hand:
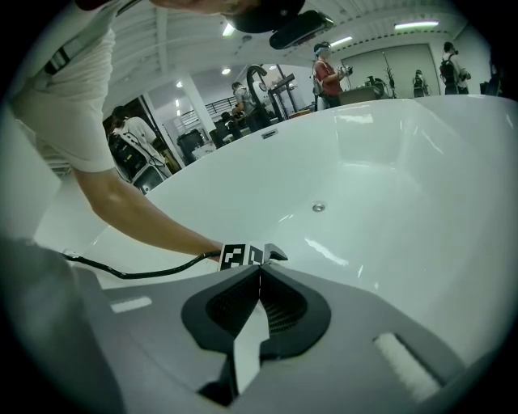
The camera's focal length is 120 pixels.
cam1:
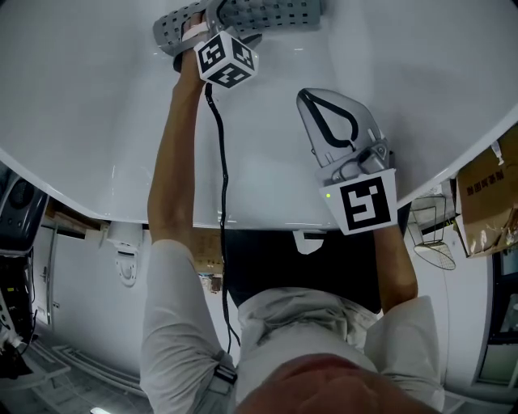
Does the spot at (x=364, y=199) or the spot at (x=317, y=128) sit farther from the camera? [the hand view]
The spot at (x=317, y=128)
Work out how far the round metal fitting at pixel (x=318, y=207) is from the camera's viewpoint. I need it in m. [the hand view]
Around 0.634 meters
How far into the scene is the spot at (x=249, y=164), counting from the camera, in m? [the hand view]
Around 0.551 meters
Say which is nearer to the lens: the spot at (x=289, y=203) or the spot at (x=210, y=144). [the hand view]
The spot at (x=289, y=203)
